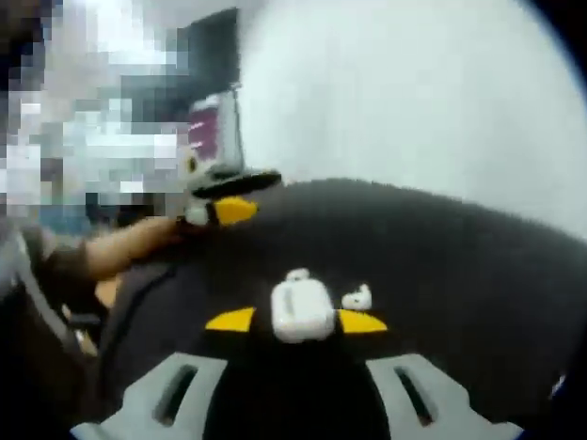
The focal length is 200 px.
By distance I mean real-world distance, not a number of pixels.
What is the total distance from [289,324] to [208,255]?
0.676 ft

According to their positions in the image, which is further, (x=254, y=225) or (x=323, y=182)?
(x=323, y=182)

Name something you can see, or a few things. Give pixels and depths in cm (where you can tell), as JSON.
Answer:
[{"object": "white charging case", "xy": [301, 311], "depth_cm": 10.1}, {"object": "dark screen", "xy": [214, 50]}, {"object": "small white earphone", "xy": [357, 297], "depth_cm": 14.1}, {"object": "white bump", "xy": [296, 274], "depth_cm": 18.0}, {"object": "black table", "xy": [466, 275]}]

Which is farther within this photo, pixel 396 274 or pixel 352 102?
pixel 352 102

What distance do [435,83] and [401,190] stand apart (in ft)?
1.060

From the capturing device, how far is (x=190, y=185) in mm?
268

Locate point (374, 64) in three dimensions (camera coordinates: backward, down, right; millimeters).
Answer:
(-454, -502, 259)

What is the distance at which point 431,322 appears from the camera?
0.343 ft

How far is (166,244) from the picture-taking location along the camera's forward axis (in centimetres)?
29.5

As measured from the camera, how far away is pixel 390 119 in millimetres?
495

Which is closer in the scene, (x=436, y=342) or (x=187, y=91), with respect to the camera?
(x=436, y=342)

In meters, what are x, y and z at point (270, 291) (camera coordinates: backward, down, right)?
(-0.176, 0.067, -0.022)

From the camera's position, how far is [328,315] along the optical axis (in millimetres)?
98

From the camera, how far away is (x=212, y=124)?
2.067ft

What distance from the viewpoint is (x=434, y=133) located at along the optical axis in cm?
38.5

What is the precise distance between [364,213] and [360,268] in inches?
6.97

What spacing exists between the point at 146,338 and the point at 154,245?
19.8cm

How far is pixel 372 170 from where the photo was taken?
0.633 metres
